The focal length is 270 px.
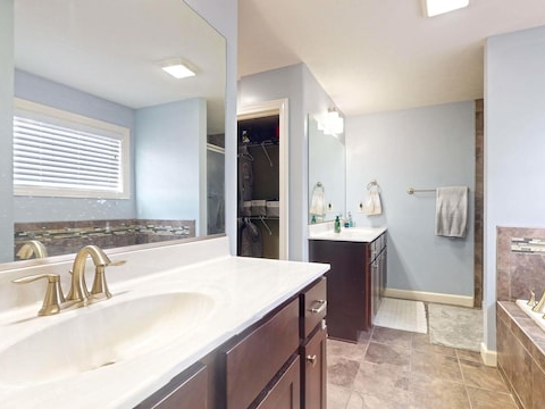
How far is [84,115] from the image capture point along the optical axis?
2.98ft

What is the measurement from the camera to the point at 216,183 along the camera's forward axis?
1.33 metres

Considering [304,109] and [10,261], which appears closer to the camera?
[10,261]

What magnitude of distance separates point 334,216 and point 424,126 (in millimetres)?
1462

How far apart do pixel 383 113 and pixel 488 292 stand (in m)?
2.22

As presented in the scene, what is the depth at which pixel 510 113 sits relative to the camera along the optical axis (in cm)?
158

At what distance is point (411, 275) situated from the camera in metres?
2.90

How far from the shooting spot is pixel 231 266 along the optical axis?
116 cm

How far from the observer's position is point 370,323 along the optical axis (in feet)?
7.01

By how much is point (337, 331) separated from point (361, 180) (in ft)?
6.01

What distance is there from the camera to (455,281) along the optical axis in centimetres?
267

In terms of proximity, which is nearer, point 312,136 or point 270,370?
point 270,370

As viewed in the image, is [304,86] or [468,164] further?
[468,164]

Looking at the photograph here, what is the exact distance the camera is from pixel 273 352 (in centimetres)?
74

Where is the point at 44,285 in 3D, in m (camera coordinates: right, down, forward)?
(-0.57, 0.21, 0.77)

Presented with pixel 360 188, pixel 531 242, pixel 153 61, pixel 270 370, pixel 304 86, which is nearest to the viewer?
pixel 270 370

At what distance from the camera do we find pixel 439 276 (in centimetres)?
275

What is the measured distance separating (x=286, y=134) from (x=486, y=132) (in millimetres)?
1421

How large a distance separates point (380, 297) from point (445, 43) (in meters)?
2.26

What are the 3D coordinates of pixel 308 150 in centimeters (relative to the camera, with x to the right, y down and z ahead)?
(31, -44, 218)

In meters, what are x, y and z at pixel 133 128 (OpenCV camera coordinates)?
(-0.48, -0.27, 1.03)

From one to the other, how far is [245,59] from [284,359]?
2039mm

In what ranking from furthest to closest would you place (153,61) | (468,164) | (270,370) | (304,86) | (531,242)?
(468,164) > (304,86) > (531,242) > (153,61) > (270,370)
